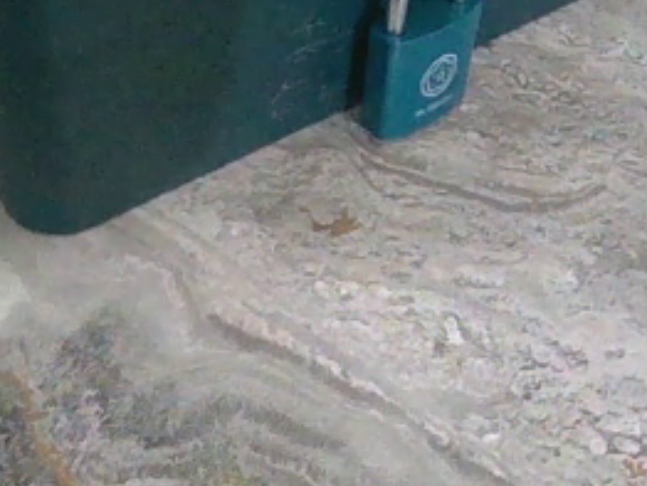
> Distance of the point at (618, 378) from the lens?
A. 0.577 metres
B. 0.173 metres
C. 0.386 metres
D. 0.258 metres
B
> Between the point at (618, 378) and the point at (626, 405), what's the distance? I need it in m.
0.005 metres
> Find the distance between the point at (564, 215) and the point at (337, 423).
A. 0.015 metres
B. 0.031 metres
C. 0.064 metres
C
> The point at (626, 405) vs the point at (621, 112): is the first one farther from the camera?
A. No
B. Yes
A
